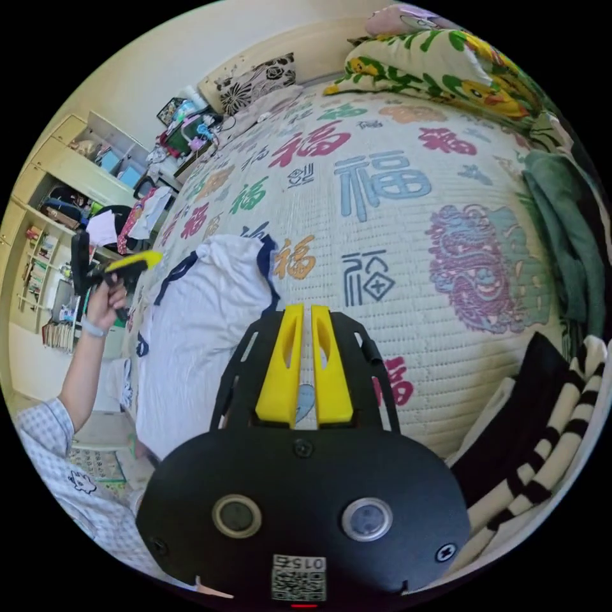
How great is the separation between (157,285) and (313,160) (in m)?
0.618

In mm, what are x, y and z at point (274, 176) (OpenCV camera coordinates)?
(-76, -310, 345)

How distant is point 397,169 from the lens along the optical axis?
0.222 metres

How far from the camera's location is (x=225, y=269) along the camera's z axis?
31.2cm

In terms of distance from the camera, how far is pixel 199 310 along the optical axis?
0.327 metres

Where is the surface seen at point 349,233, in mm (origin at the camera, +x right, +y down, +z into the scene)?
(57, -105, 227)

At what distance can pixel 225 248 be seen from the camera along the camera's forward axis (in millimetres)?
310

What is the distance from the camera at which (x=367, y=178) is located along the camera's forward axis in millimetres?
239

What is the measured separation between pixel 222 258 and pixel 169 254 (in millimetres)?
401

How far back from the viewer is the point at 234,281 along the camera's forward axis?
0.295 meters

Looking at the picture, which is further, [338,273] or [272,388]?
[338,273]

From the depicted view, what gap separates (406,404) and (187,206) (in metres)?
0.952

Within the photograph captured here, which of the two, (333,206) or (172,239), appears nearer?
(333,206)

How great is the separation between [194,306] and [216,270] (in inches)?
3.65

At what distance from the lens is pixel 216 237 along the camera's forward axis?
32.2 centimetres

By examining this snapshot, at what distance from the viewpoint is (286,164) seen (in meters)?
0.344

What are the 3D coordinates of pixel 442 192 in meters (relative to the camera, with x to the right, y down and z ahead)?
(0.200, -0.173, 0.183)

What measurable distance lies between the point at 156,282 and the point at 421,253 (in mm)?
764

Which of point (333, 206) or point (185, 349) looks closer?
point (333, 206)

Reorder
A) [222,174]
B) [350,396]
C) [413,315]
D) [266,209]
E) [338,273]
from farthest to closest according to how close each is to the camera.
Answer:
[222,174]
[266,209]
[338,273]
[413,315]
[350,396]

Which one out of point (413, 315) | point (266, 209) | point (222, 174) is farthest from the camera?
point (222, 174)

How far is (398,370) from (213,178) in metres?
0.890

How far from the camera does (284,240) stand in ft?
0.890
